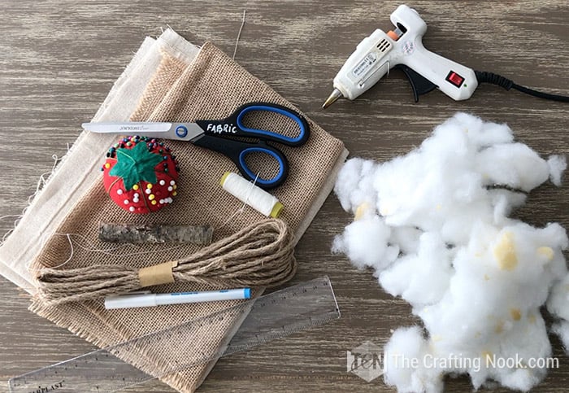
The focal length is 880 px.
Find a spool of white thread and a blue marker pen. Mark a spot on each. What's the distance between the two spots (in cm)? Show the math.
Spool of white thread: at (251, 194), depth ≈ 81.0 cm
Blue marker pen: at (173, 298), depth ≈ 80.1 cm
Difference in the image plane ≈ 11.8 cm
Depth difference = 81.0 − 80.1 = 0.9 cm
Straight-line distance = √(difference in the image plane² + depth difference²) = √(11.8² + 0.9²) = 11.8 cm
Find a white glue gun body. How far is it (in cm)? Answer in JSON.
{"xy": [402, 58], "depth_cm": 83.8}
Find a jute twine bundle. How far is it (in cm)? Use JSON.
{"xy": [205, 268], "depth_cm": 78.2}
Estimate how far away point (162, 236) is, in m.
0.804
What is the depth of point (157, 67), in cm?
85.5
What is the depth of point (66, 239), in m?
0.807
